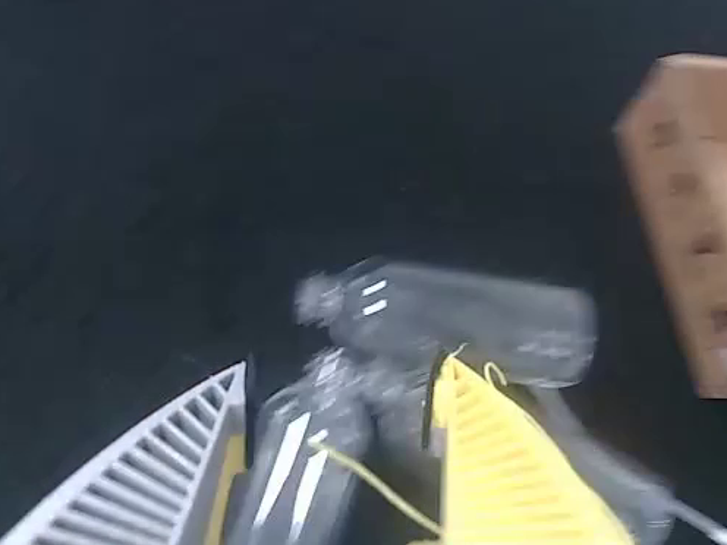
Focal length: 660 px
Input: how far the point at 195,239 from the point at 337,85
I need it in inches.
Output: Approx. 4.2 inches.
Input: Estimate how far from the lens the point at 195,239 is. I need it in inches.
Output: Approx. 10.9 inches.
Input: Depth of the point at 377,72 from the viewer, in inches?
Output: Approx. 13.1 inches.
Input: How far is the point at 159,252 from me, looking through this camera, in inches?
Output: Approx. 10.7 inches.
